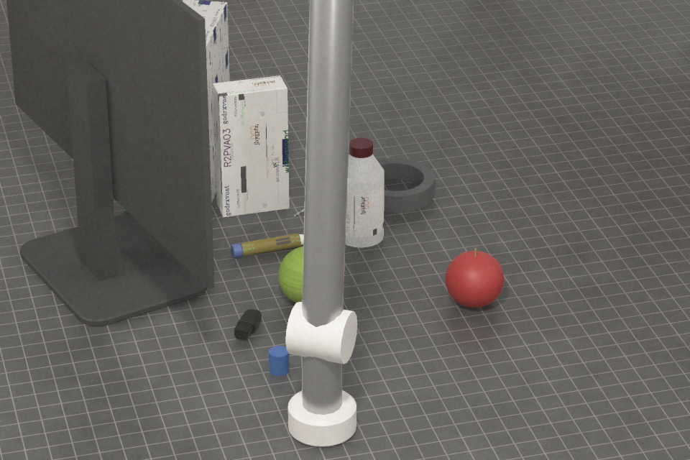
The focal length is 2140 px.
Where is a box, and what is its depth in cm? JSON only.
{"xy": [251, 145], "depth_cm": 274.3}
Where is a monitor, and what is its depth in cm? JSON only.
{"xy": [121, 149], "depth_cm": 252.3}
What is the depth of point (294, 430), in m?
2.352
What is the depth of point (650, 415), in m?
2.401
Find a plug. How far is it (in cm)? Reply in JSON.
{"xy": [247, 324], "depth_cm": 253.5}
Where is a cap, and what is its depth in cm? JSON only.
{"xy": [279, 361], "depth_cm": 245.7}
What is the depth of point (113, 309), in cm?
257.3
